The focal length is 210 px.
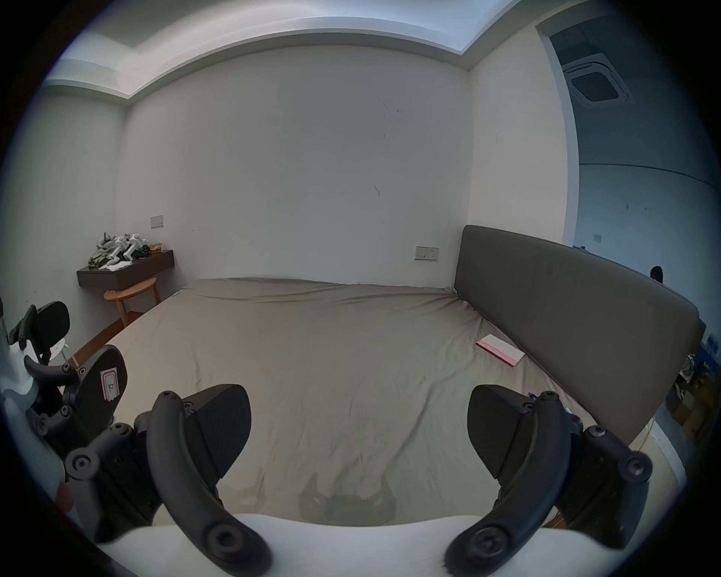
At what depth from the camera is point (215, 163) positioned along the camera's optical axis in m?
1.104

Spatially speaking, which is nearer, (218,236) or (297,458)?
(297,458)

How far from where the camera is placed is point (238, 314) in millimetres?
949

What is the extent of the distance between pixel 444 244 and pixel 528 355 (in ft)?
3.128

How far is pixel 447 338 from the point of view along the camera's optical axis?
901 millimetres

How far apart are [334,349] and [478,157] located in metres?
1.517

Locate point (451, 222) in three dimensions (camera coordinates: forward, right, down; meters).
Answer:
(1.387, 0.648, -0.472)

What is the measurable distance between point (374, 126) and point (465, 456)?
1.662 metres

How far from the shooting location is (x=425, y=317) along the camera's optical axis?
108.7 centimetres

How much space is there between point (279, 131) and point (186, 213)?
924 mm

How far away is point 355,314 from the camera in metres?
1.069

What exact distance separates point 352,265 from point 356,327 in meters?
0.599

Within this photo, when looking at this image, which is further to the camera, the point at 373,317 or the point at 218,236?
the point at 218,236

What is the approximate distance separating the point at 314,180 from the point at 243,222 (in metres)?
0.561

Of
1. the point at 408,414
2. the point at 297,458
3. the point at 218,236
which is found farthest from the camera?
the point at 218,236

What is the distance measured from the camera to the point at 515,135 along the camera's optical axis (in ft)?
2.524

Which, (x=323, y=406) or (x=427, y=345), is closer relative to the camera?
(x=323, y=406)

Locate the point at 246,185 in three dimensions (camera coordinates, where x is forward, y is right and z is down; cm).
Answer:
(119.4, -77.2, -69.9)

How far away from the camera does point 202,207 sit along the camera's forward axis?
120.1 centimetres

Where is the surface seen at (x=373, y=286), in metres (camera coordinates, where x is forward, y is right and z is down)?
(1.465, 0.085, -0.014)

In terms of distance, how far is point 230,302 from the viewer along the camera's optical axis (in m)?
1.059

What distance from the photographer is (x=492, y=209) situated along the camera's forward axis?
110.2cm

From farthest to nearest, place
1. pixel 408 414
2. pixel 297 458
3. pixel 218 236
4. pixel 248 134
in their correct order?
pixel 218 236, pixel 248 134, pixel 408 414, pixel 297 458
